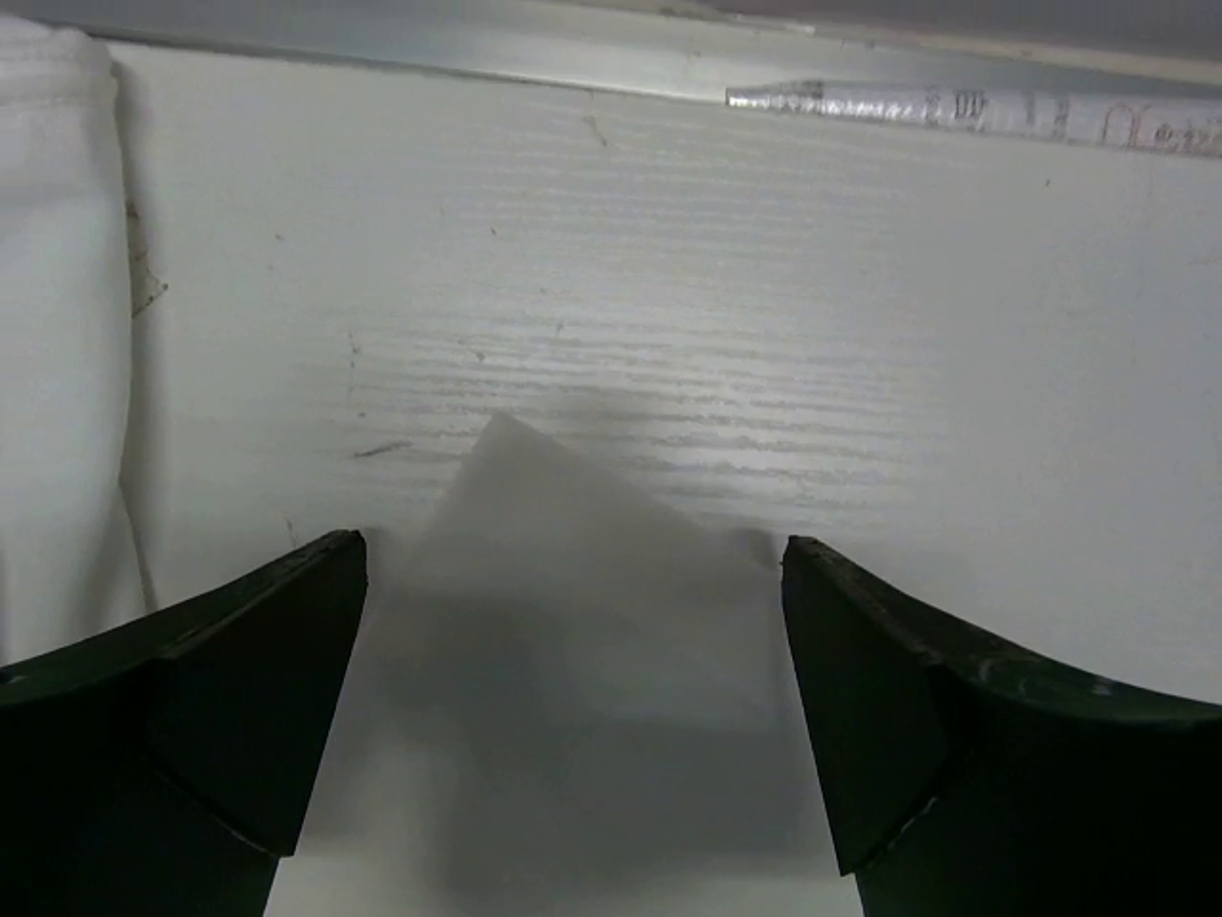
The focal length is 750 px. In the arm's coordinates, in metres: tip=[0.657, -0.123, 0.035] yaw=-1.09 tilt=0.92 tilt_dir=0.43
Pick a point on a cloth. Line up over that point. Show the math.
Cloth: at (69, 572)
Going straight down, the gripper lands at: (568, 545)
Gap right in the image ≈ -0.097 m
Gap up in the image ≈ -0.004 m
Image right, in the arm's axes = (cos(yaw), sin(yaw)) = (cos(-1.09), sin(-1.09)) = (0.462, -0.887)
Image up, in the arm's axes = (-sin(yaw), cos(yaw)) = (0.887, 0.462)
Move = gap right * image right + gap up * image up = -0.097 * (0.462, -0.887) + (-0.004) * (0.887, 0.462) = (-0.048, 0.084) m
New position = tip + move = (0.657, -0.123) + (-0.048, 0.084) = (0.609, -0.039) m
Distance to move = sqrt((-0.048)^2 + 0.084^2) = 0.097 m
Lined up before moving (within 0.02 m)? 0.097 >= 0.02, so no
